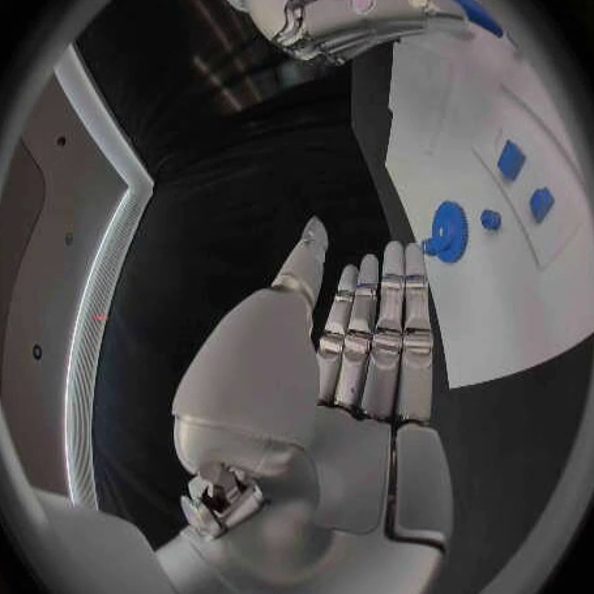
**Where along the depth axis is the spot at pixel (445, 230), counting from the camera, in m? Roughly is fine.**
0.16 metres

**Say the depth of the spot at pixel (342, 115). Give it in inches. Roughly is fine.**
31 inches

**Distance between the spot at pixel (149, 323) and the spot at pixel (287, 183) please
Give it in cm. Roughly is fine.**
98 centimetres

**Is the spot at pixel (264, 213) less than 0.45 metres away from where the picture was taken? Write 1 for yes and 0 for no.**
0

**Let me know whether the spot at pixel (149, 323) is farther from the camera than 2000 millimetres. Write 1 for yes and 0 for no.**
0

